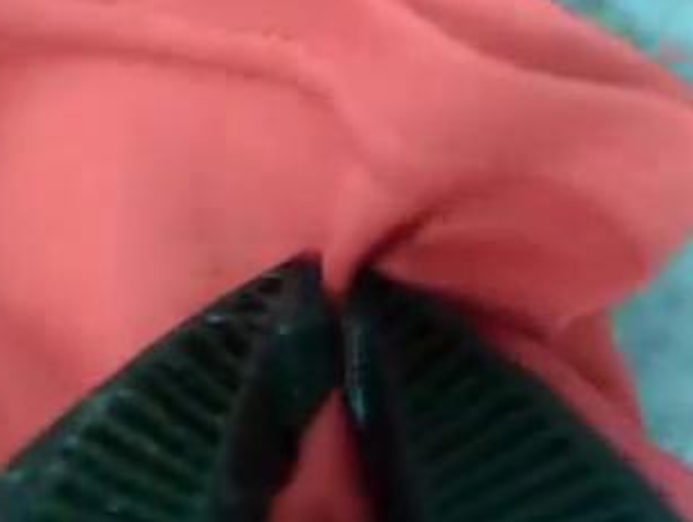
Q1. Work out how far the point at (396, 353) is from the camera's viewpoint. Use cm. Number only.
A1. 11.1

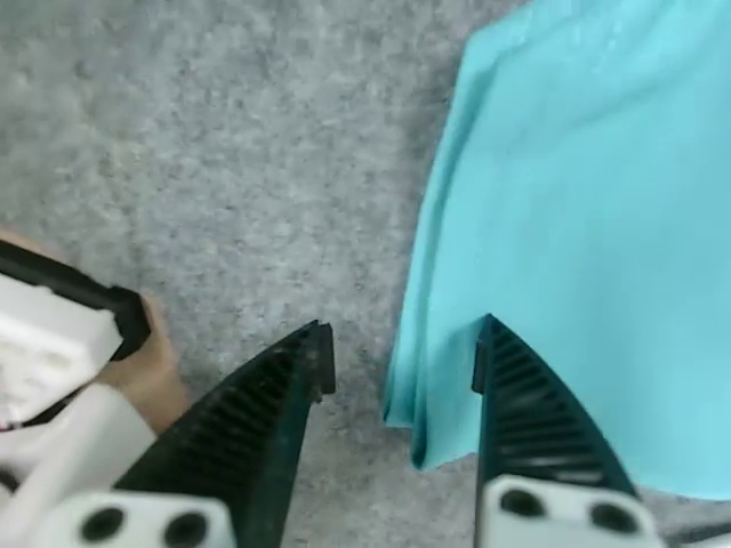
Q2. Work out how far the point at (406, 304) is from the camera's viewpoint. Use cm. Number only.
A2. 12.5

